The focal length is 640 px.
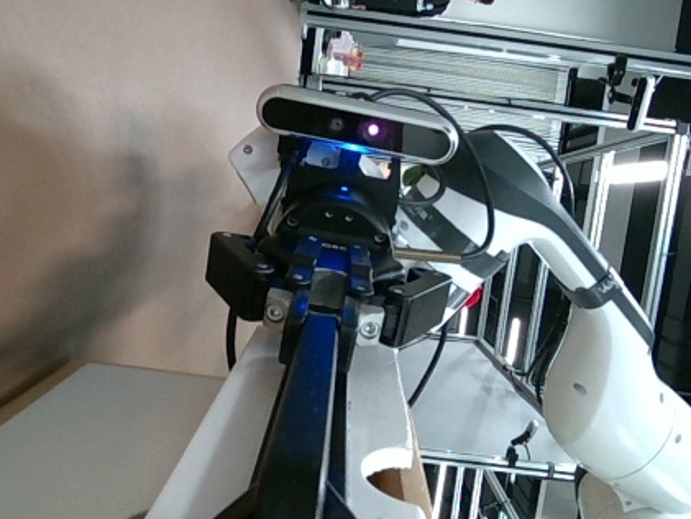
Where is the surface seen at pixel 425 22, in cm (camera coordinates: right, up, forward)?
(18.0, 53.3, 143.3)

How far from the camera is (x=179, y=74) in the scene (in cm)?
55.3

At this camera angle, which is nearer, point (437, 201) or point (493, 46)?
point (437, 201)

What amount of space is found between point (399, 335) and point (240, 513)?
6.38 inches

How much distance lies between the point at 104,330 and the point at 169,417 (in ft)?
0.50

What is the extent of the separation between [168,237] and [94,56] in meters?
0.22

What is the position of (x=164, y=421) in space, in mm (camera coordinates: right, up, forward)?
(-89, -80, 311)

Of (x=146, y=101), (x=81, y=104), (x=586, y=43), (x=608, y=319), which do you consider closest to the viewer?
(x=81, y=104)

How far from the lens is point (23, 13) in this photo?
29.5 centimetres

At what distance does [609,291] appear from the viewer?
586 mm

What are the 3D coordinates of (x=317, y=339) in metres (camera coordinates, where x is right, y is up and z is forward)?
(-0.009, -0.025, 0.199)

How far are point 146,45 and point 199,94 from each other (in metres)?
0.16

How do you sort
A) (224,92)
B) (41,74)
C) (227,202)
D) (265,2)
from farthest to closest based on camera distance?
(265,2) → (227,202) → (224,92) → (41,74)

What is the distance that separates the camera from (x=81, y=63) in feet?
1.19

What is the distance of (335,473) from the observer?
14.8cm

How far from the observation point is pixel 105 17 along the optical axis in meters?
0.39

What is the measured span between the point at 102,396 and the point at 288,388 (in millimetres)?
207

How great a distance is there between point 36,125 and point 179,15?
25.7cm

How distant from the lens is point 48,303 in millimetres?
355

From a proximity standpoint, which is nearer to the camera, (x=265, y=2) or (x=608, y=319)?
(x=608, y=319)

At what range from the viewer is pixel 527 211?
55.4cm

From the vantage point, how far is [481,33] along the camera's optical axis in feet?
4.71

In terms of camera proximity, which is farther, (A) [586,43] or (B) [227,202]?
(A) [586,43]
